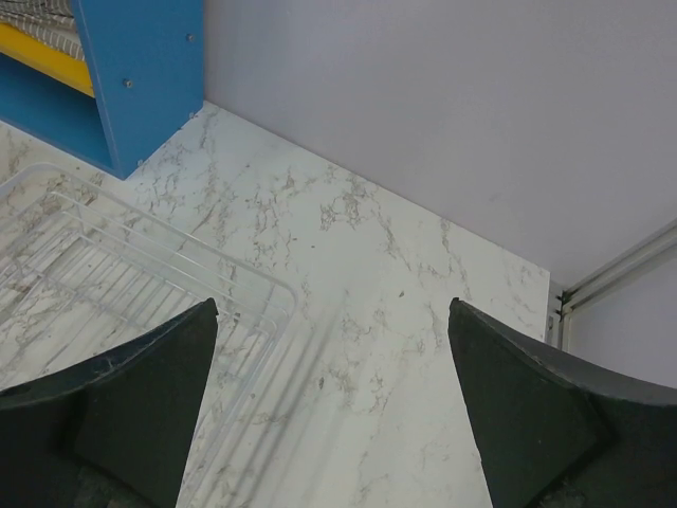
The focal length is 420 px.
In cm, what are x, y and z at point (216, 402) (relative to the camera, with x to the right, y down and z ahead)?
(-13.0, 16.0, 44.7)

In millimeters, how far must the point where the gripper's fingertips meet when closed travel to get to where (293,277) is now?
410

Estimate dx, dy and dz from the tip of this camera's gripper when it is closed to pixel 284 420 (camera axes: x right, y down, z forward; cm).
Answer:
(-5.6, 16.2, 30.6)

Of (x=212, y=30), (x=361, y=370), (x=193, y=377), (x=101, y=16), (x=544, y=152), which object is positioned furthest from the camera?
(x=212, y=30)

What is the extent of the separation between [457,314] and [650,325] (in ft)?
1.73

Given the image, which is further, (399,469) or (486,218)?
(486,218)

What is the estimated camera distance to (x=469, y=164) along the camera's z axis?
59.8 cm

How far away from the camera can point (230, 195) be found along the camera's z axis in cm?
60.0

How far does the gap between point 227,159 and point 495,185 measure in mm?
405

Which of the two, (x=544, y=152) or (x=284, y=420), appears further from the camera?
(x=544, y=152)

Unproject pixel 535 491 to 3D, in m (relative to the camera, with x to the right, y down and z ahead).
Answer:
(0.042, 0.049, 0.085)

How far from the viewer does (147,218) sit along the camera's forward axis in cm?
54.5

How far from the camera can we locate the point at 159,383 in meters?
0.10

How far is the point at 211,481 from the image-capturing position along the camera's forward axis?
407mm

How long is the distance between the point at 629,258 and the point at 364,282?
38.5 centimetres

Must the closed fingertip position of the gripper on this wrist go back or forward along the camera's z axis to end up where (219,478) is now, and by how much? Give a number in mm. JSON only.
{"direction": "forward", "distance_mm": 261}

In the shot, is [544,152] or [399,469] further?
[544,152]

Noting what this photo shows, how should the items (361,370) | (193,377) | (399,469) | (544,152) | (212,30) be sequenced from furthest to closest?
(212,30) → (544,152) → (361,370) → (399,469) → (193,377)

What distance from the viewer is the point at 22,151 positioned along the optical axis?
0.55 meters

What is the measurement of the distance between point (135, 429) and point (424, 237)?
59.6 centimetres

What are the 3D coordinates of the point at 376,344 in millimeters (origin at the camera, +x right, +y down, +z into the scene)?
(51, 115, 533)

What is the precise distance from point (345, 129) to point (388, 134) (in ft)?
0.23

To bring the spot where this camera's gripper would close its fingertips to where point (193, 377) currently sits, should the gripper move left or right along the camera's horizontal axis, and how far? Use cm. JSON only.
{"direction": "left", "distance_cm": 4.2}

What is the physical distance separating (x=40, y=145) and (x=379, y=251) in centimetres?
49.6

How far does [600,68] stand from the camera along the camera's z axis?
44.9 cm

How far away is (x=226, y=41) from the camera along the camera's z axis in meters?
0.60

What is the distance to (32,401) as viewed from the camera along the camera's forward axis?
6.7 cm
